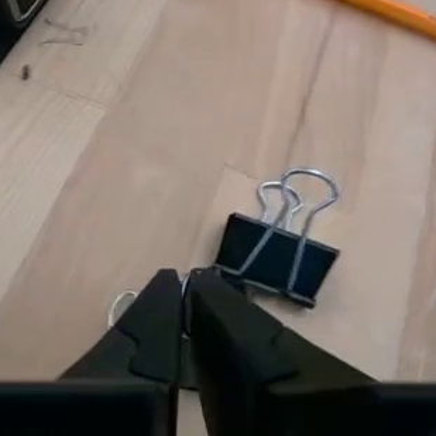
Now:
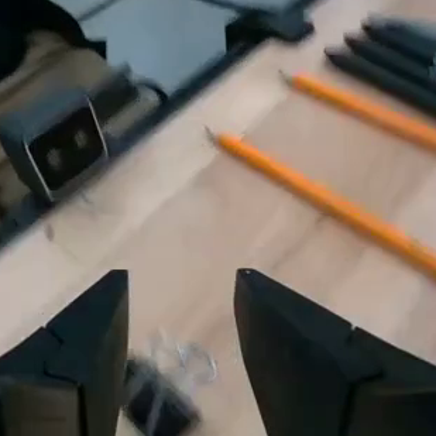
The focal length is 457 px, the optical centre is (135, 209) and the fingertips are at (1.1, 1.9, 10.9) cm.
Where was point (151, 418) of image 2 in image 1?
[294, 271]
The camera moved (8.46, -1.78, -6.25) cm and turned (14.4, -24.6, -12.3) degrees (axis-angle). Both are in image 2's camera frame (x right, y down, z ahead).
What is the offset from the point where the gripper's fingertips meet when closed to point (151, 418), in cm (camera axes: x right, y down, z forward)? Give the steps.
Match in image 1: (294, 271)
Lens distortion: small
With the camera's turn undone = (294, 271) rotated by (-14.4, 24.6, 12.3) degrees = (562, 512)
Shift in x = 562 - 151 = 411 px
Pixels from centre = 562 - 135 = 427 px
Depth = (focal length * move right - pixels from centre * move ahead) / shift = (457 * 8.46 - 427 * (-6.25)) / 411 = (3866.22 - (-2668.75)) / 411 = 6534.97 / 411 = 15.9 cm
Right of the camera = (x - centre x) * depth / focal length = (151 - 135) * 15.9 / 457 = 0.6 cm
Down from the camera = (y - centre y) * depth / focal length = (418 - 209) * 15.9 / 457 = 7.3 cm
From the fingertips = (right, down, depth) - fingertips = (0.6, 7.3, 15.9) - (1.1, 1.9, 10.9) = (-0.5, 5.4, 5.0) cm
Is that point where the fingertips would close? no
